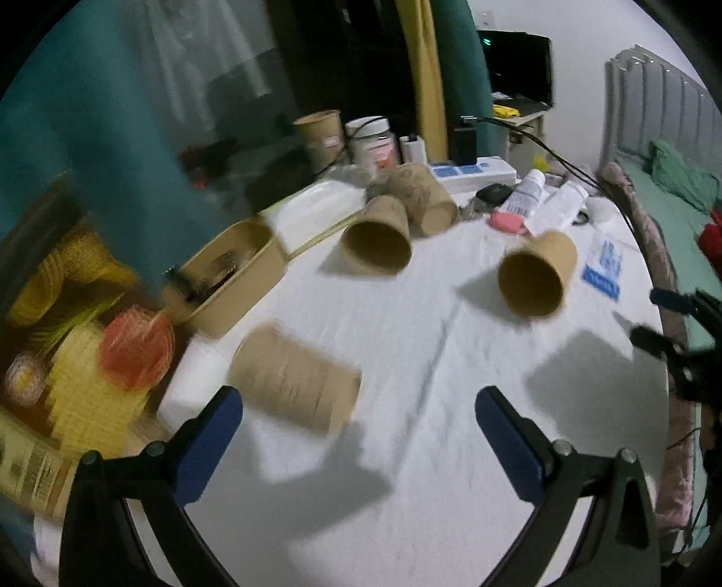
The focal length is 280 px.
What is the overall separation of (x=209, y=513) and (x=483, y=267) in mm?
380

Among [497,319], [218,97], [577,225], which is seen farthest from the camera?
[218,97]

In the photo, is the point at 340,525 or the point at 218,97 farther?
the point at 218,97

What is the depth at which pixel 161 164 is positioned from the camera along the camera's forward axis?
0.231m

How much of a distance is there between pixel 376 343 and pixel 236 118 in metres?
0.862

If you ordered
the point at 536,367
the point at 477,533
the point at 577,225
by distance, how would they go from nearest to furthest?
the point at 477,533 → the point at 536,367 → the point at 577,225

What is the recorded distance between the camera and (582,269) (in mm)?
249

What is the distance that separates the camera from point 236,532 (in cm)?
16.4

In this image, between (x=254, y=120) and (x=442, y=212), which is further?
(x=254, y=120)

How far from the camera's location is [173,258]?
31.2cm

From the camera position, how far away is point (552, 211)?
30.3 cm

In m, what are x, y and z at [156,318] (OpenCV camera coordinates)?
(-0.193, 0.010, 0.216)

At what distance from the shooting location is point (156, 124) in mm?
197

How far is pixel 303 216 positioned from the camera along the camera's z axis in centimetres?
35.1

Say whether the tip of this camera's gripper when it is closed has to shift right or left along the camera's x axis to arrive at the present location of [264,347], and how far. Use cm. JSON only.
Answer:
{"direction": "left", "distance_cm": 7.1}

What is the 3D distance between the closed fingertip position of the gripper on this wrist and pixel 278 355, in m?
0.091

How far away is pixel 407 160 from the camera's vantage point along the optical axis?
0.384 m

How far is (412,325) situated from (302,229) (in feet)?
0.651

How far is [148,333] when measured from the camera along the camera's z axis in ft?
0.690

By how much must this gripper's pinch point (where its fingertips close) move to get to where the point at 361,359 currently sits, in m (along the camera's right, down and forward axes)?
(0.004, 0.012, 0.121)

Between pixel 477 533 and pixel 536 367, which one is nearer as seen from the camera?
pixel 477 533

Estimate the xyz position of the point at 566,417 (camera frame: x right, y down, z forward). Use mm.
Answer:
(173, 90, 168)

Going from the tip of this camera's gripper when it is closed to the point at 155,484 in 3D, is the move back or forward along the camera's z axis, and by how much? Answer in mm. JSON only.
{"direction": "back", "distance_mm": 82}

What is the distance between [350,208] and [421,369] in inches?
10.02

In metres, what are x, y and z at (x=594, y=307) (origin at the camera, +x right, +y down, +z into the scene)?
(0.255, -0.001, 0.216)

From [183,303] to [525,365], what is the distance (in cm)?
38.4

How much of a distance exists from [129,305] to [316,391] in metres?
0.187
